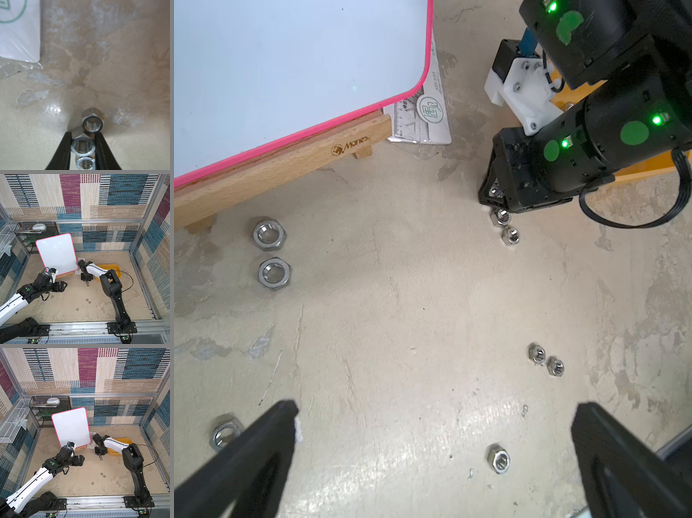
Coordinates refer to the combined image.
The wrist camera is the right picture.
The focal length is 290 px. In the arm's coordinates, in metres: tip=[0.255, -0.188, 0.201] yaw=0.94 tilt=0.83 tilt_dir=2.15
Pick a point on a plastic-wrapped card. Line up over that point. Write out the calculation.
Plastic-wrapped card: pixel (423, 116)
Where the gripper would land: (369, 371)
Gap right in the picture ≈ 0.041 m
Gap up in the picture ≈ 0.251 m
Picture right, in the arm's axes = (cos(yaw), sin(yaw)) = (cos(0.94), sin(0.94)) = (0.590, 0.808)
Picture up, in the arm's axes = (-sin(yaw), cos(yaw)) = (-0.808, 0.590)
Move = gap right * picture right + gap up * picture up = 0.041 * (0.590, 0.808) + 0.251 * (-0.808, 0.590) = (-0.179, 0.181) m
Goal = tip + move = (0.255, -0.188) + (-0.179, 0.181) = (0.076, -0.007) m
Length of the move = sqrt((-0.179)^2 + 0.181^2) = 0.255 m
Lined up before moving (within 0.02 m)? 0.255 >= 0.02, so no
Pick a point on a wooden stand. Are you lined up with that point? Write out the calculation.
Wooden stand: pixel (263, 175)
Where the gripper would land: (369, 371)
Gap right in the picture ≈ -0.092 m
Gap up in the picture ≈ 0.132 m
Picture right, in the arm's axes = (cos(yaw), sin(yaw)) = (cos(0.94), sin(0.94)) = (0.590, 0.808)
Picture up, in the arm's axes = (-sin(yaw), cos(yaw)) = (-0.808, 0.590)
Move = gap right * picture right + gap up * picture up = -0.092 * (0.590, 0.808) + 0.132 * (-0.808, 0.590) = (-0.161, 0.004) m
Goal = tip + move = (0.255, -0.188) + (-0.161, 0.004) = (0.094, -0.184) m
Length of the move = sqrt((-0.161)^2 + 0.004^2) = 0.161 m
Lined up (within 0.02 m)? 0.161 >= 0.02, so no
